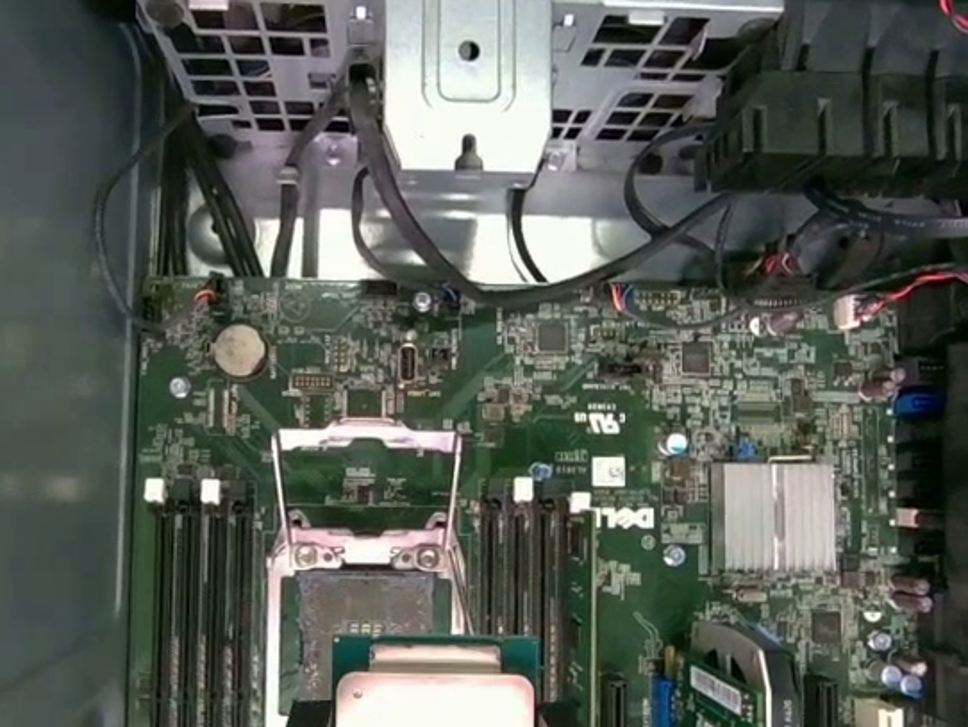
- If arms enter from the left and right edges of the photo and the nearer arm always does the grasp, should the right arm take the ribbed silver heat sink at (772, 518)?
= yes
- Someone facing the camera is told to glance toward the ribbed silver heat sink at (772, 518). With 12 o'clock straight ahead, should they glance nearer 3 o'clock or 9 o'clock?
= 9 o'clock
